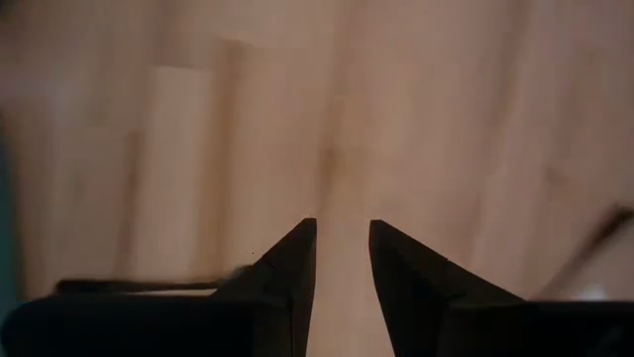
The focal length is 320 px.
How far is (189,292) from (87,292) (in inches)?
3.21

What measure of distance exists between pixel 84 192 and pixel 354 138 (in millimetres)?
213

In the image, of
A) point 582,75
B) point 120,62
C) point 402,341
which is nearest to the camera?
point 402,341

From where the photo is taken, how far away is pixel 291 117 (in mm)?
246

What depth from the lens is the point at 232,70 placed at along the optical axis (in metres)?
0.24

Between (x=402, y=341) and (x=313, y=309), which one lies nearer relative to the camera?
(x=402, y=341)

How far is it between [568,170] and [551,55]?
0.311ft

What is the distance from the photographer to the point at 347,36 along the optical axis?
0.787 feet

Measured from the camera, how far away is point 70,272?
254 millimetres

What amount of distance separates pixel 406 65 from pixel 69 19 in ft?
0.81

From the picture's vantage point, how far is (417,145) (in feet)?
0.84

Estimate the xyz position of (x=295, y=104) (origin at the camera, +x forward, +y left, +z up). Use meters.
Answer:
(0.245, 0.018, 0.059)

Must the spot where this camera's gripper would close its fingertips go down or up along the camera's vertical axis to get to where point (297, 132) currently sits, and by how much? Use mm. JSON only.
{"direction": "up", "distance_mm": 57}

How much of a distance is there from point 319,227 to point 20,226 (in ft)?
0.76

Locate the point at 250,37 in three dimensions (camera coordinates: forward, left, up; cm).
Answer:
(23.6, 5.1, 10.7)

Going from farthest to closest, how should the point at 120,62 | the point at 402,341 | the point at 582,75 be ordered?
the point at 582,75, the point at 120,62, the point at 402,341

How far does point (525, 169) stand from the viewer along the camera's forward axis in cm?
26.3

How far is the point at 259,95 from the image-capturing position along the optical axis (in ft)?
0.80

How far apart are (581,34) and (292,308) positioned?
31.6 centimetres

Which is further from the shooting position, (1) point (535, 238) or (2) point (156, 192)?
(1) point (535, 238)

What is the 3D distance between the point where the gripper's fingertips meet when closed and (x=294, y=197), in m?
0.15

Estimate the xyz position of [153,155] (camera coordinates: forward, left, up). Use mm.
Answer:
(245, 127, 20)

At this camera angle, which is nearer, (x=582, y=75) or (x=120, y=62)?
(x=120, y=62)

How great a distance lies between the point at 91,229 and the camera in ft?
0.82

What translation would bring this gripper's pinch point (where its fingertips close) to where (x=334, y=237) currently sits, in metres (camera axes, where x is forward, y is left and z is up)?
(0.153, -0.002, -0.027)

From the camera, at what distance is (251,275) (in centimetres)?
6.6

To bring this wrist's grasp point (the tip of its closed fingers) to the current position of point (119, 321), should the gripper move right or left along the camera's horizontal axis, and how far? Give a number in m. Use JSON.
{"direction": "left", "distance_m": 0.031}
